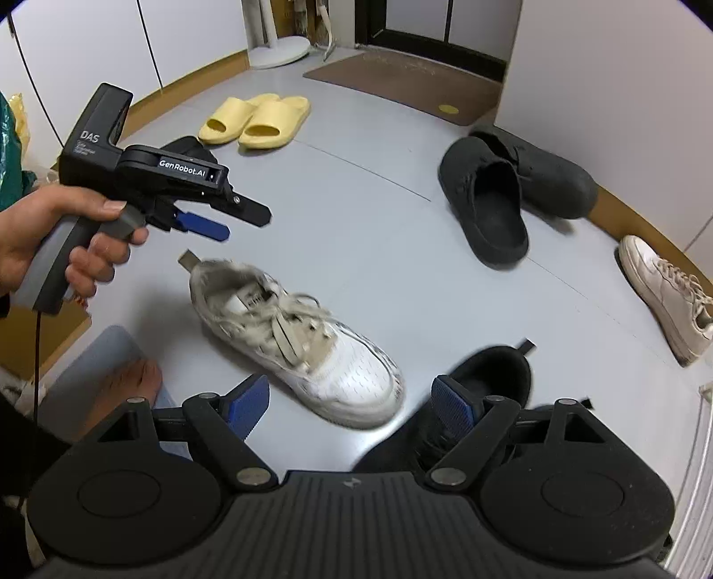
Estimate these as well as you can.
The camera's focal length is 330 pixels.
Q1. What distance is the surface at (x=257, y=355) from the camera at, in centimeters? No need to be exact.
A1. About 34 centimeters.

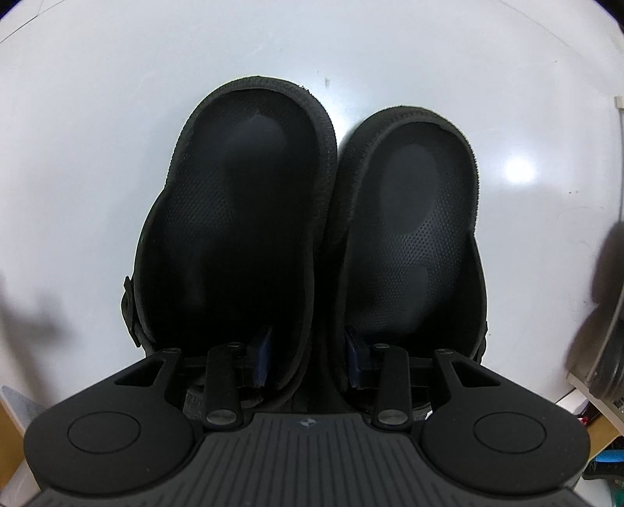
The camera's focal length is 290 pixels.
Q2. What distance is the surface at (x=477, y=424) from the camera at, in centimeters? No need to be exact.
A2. About 5 centimeters.

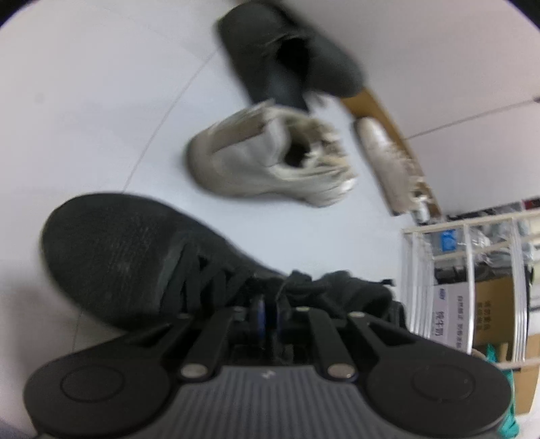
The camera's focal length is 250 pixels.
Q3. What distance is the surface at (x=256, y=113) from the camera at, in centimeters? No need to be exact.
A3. About 21 centimeters.

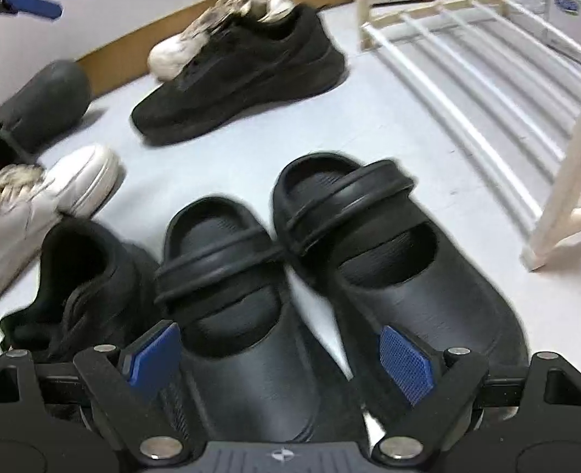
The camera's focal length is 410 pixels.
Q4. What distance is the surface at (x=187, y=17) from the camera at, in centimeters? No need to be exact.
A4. About 62 centimeters.

